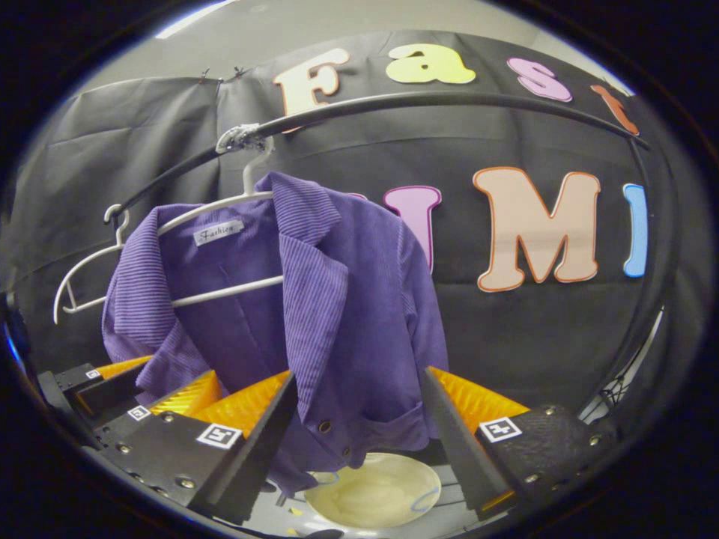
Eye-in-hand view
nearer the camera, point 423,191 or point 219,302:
point 219,302
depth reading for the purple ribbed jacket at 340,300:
8.4 inches
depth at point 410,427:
12.7 inches
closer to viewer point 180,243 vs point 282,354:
point 180,243
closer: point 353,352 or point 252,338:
point 252,338
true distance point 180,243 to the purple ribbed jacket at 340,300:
7.0 inches
